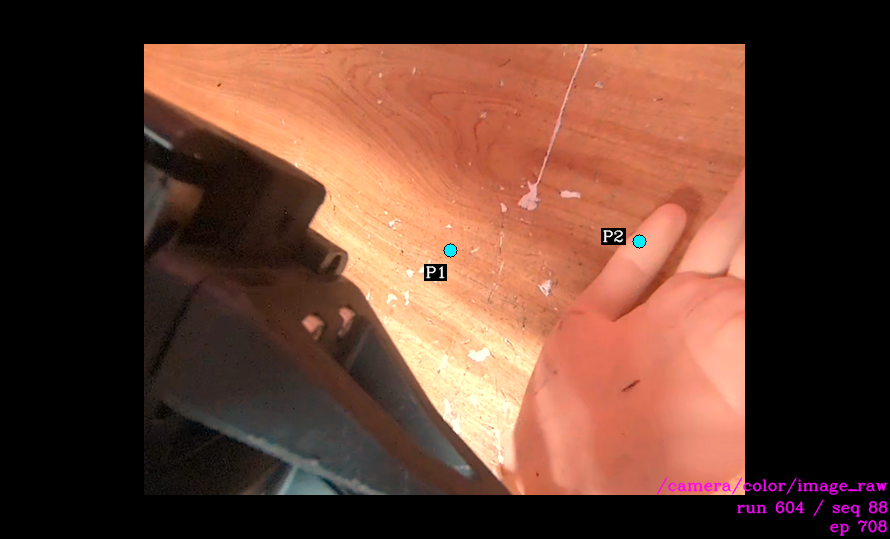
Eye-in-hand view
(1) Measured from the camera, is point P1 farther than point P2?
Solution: Yes.
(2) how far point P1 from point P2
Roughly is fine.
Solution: Approximately 0.10 metres.
